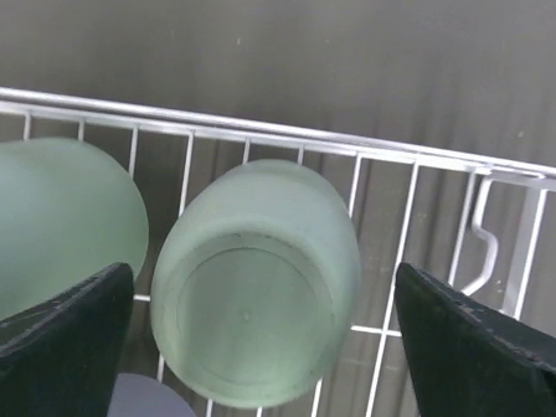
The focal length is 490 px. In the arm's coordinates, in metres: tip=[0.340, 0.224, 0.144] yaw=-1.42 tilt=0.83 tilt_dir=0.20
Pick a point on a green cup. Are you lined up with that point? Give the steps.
Green cup: pixel (257, 283)
Where the gripper would land if lowered vertically: (263, 273)
Gap right in the image ≈ 0.000 m
Gap up in the image ≈ 0.001 m
Image right, in the arm's axes = (cos(yaw), sin(yaw)) = (cos(-1.42), sin(-1.42)) = (0.150, -0.989)
Image up, in the arm's axes = (-sin(yaw), cos(yaw)) = (0.989, 0.150)
Move = gap right × image right + gap up × image up = 0.000 × (0.150, -0.989) + 0.001 × (0.989, 0.150) = (0.001, 0.000) m
New position = tip + move = (0.340, 0.224) + (0.001, 0.000) = (0.341, 0.224) m
Length of the move = √(0.001² + 0.000²) = 0.001 m
Lined up (within 0.02 m)? 0.001 < 0.02, so yes
